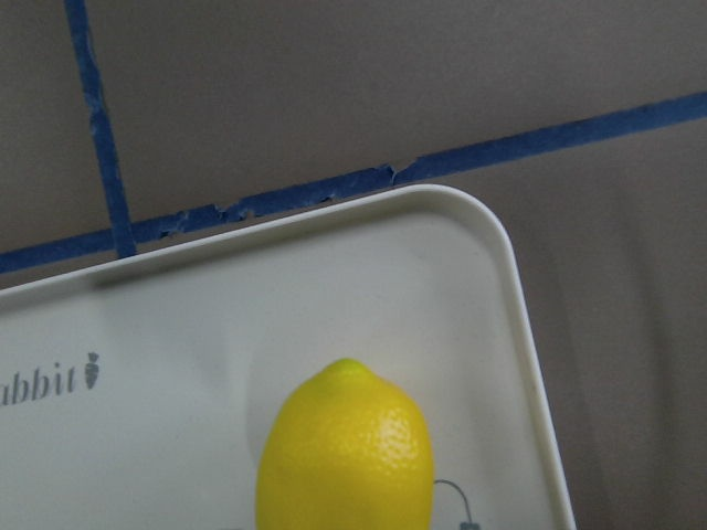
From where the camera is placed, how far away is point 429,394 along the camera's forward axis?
215mm

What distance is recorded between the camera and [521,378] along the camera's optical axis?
0.209m

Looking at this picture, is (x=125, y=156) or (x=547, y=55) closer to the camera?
(x=547, y=55)

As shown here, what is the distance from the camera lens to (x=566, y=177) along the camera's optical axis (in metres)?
0.207

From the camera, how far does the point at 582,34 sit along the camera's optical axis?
20.4cm

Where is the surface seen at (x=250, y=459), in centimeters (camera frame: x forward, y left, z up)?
(22.8, 4.7, -8.8)

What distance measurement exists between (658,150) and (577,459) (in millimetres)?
129

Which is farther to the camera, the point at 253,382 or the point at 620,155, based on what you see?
the point at 253,382

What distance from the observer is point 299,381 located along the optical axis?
22.4cm

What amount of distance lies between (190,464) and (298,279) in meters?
0.099

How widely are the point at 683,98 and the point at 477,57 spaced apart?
81mm

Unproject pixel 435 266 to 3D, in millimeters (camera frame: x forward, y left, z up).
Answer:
(214, -34, -1)

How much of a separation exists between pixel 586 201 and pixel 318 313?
0.120 metres

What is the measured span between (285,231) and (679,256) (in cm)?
16.0

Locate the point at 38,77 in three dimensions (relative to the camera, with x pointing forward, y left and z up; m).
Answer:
(0.242, 0.151, 0.088)

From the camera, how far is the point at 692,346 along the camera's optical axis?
0.202 meters

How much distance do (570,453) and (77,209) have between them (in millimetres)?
244

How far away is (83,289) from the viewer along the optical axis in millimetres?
238

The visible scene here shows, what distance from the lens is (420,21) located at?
0.214 meters

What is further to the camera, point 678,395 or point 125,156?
point 125,156

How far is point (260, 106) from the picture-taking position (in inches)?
8.88
